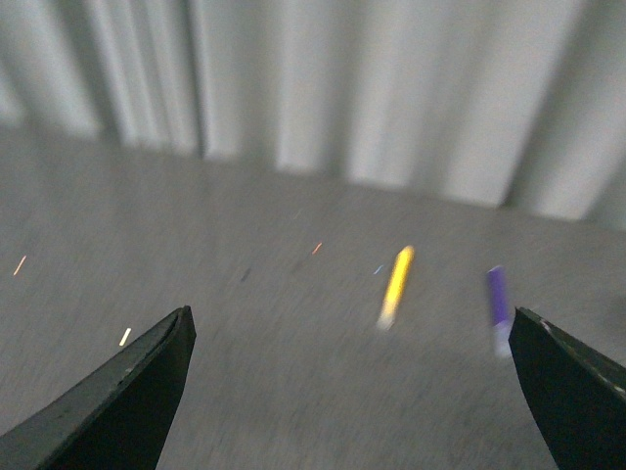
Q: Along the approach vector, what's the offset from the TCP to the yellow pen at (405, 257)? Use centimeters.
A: Approx. 31.9 centimeters
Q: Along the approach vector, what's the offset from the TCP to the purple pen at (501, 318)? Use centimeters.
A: Approx. 24.0 centimeters
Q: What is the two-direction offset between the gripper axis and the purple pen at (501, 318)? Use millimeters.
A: 193 millimeters to the right, 210 millimeters down
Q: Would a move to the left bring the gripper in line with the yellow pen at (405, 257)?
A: No
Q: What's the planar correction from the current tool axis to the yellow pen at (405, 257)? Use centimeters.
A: 10.3 centimeters to the right, 18.2 centimeters down
